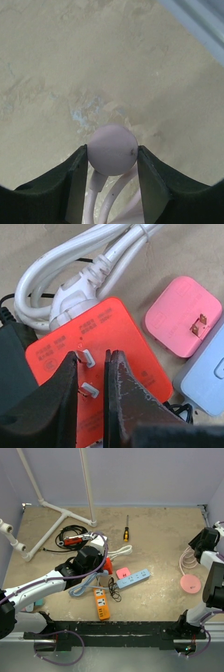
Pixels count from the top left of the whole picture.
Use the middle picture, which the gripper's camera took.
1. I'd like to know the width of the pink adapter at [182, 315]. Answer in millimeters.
55 millimeters
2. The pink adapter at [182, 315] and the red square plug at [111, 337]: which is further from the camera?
The pink adapter
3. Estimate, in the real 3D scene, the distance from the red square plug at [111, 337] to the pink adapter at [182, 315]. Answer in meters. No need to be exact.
0.14 meters
